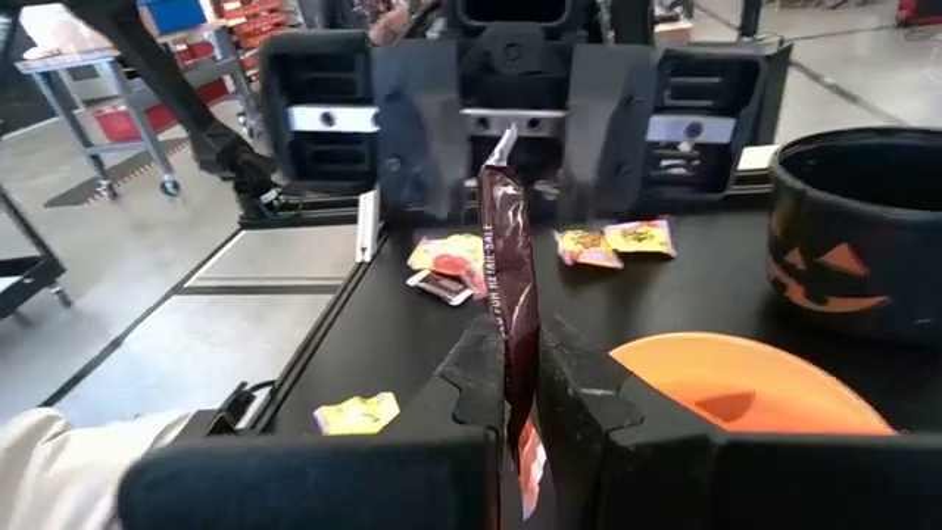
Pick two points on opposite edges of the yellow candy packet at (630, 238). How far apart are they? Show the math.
Real size ≈ 7.4 cm
Opposite edges: (605, 238), (670, 238)
Size in the image = 670 - 605 = 65 px
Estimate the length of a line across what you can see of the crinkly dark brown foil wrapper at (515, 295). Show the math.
Real size ≈ 1.0 cm
Opposite edges: (488, 299), (537, 293)
Size in the image = sqrt((537 - 488)^2 + (299 - 293)^2) = 49 px
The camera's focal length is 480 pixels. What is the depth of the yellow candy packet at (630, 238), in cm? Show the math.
Depth = focal length * real size / size in the image = 480 * 7.4 / 65 = 54.6 cm
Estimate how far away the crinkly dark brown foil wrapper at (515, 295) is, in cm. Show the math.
Depth = focal length * real size / size in the image = 480 * 1.0 / 49 = 9.8 cm
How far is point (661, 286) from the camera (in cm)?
50.2
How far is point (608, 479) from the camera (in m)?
0.061
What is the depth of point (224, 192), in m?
3.333
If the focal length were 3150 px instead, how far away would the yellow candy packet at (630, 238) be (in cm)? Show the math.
Depth = focal length * real size / size in the image = 3150 * 7.4 / 65 = 358.6 cm
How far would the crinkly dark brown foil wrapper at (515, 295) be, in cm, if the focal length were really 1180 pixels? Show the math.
Depth = focal length * real size / size in the image = 1180 * 1.0 / 49 = 24.1 cm
